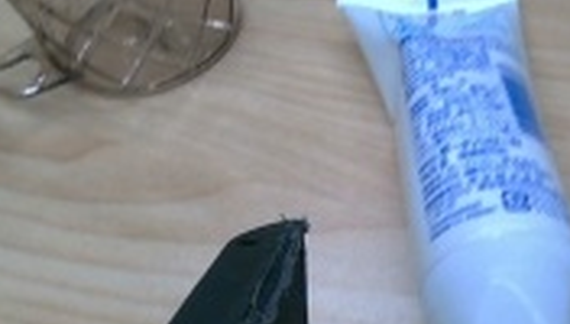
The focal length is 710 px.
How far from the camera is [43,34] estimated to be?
25.1 centimetres

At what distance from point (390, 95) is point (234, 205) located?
0.06 meters

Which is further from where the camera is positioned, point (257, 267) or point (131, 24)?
point (131, 24)

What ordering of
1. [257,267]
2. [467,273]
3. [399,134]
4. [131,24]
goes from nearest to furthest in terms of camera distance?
[257,267], [467,273], [399,134], [131,24]

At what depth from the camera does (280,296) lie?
0.09 meters

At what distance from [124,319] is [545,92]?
14.3cm

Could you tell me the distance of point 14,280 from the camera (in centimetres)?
22.0

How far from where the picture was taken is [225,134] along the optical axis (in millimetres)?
239

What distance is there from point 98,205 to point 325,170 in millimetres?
71

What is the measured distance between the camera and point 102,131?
0.26 meters

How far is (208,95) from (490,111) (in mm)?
113

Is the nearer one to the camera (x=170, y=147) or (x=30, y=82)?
(x=170, y=147)

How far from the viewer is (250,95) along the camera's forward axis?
0.25 meters

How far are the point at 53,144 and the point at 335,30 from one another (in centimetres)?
10.4

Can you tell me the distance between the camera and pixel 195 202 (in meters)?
0.22

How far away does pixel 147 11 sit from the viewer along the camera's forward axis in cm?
23.9

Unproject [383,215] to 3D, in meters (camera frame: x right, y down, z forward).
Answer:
(0.029, 0.015, 0.201)

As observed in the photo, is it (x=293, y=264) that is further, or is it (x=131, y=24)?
(x=131, y=24)

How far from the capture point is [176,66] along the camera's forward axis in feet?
0.84

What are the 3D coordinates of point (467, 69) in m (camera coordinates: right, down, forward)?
(0.048, -0.024, 0.185)

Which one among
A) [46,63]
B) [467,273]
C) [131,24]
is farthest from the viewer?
[46,63]

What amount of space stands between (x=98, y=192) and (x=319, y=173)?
0.07 meters

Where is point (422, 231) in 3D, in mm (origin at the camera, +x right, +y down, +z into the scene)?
(31, 16, 157)
